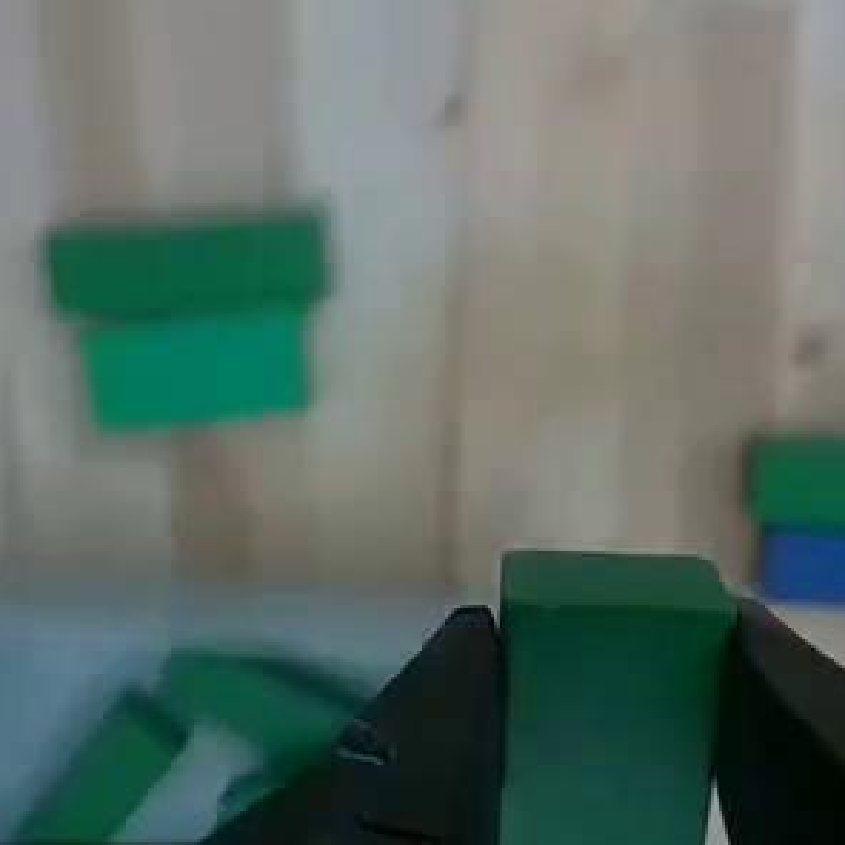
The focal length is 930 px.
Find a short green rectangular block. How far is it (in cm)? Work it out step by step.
Position in the image: (189, 372)
Endpoints: (90, 382), (306, 360)
Apparent span = √((306 − 90)² + (382 − 360)²) = 217 px
Physical span ≈ 6.0 cm
Depth = focal length × physical span / apparent span = 930 × 6.0 / 217 = 25.7 cm
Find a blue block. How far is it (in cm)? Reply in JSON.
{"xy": [832, 569], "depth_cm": 26.4}
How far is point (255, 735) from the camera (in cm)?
27.6
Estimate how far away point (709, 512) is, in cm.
27.6
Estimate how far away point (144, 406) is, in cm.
25.6
